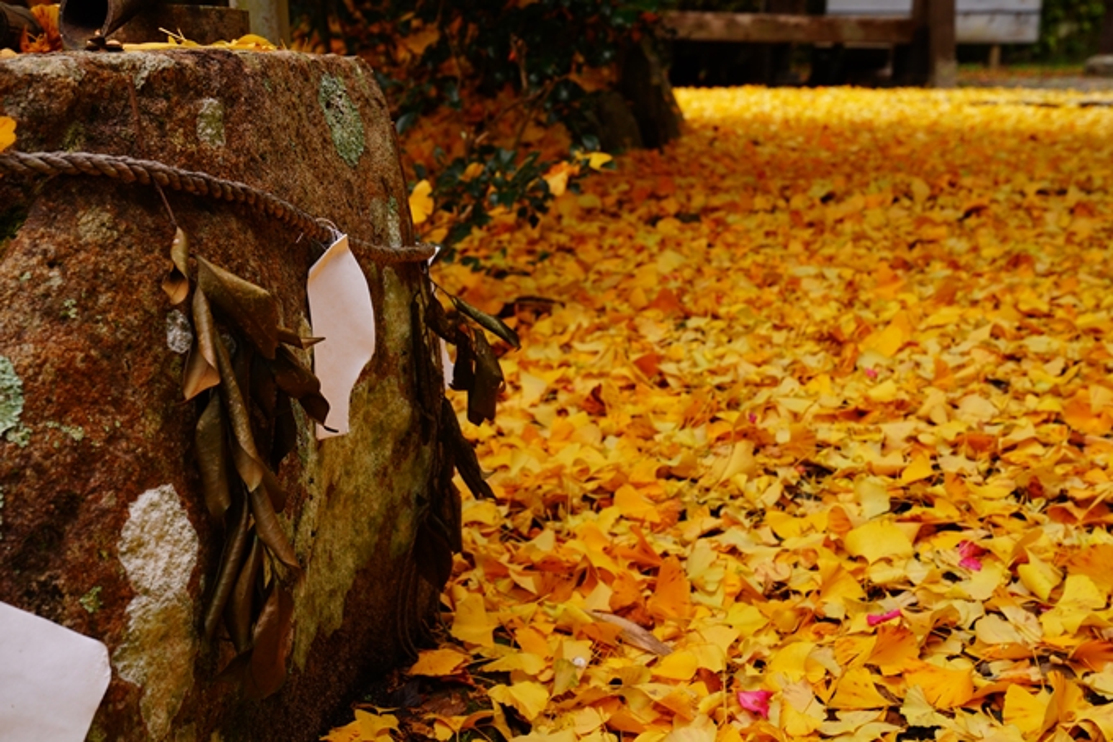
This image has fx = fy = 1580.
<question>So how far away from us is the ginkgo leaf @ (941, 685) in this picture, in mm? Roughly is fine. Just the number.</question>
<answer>1240</answer>
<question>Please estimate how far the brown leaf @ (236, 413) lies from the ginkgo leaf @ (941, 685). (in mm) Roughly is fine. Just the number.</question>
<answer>606</answer>
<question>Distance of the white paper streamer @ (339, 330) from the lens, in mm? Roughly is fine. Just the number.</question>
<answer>1124</answer>
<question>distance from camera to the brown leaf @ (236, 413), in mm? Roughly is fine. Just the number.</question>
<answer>977</answer>
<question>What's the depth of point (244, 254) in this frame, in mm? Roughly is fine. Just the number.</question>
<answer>1043</answer>
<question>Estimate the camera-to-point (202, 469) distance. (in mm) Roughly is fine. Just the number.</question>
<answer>978</answer>
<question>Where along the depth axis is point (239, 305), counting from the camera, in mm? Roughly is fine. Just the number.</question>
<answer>979</answer>
